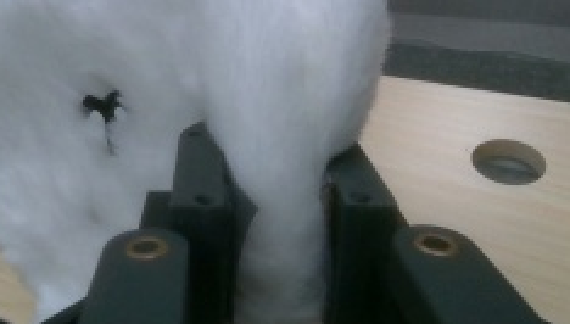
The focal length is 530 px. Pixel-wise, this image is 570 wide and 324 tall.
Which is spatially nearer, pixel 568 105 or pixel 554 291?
pixel 554 291

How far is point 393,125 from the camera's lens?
463 millimetres

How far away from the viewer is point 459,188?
406 millimetres

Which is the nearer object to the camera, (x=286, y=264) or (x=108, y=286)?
(x=108, y=286)

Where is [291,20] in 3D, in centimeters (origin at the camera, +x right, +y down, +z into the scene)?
(0.1, -2.2, 8.0)

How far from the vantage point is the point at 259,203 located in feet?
0.285

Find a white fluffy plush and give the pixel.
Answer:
[186, 42]

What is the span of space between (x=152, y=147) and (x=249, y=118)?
0.036 meters

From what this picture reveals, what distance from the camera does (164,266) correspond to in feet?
0.214

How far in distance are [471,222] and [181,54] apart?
1.078 ft

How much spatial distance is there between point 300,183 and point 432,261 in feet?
0.080

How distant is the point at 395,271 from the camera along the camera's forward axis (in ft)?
0.240

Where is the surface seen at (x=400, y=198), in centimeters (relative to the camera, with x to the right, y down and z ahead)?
(8.2, 2.6, 40.4)

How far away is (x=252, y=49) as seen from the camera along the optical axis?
0.082 metres

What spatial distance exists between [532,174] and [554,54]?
1.325 m

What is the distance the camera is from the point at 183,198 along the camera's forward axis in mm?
76

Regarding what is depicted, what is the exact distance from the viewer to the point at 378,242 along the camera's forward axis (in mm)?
80

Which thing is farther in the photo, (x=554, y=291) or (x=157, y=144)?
(x=554, y=291)
